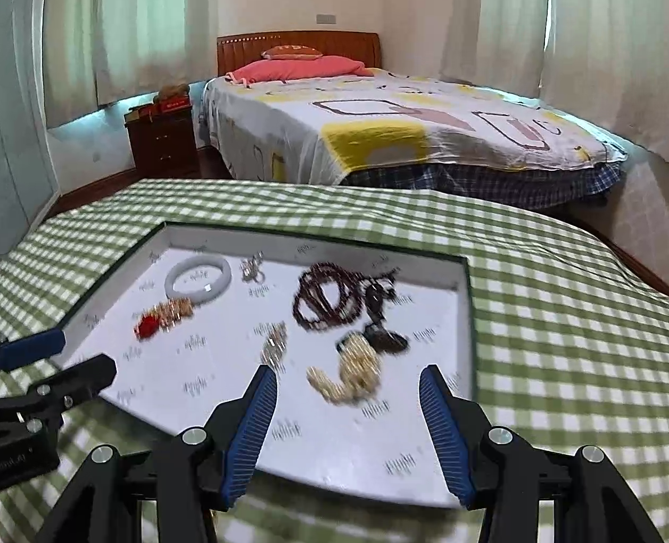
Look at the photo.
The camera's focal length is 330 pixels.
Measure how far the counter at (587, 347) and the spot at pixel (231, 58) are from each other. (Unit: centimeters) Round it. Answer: 259cm
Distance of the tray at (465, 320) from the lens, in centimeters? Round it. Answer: 23cm
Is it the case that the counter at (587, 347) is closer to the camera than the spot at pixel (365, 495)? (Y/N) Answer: N
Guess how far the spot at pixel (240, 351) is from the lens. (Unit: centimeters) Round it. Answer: 24cm
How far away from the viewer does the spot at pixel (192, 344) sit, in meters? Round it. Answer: 0.24m
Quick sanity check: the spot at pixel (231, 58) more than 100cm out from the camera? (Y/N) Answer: Y
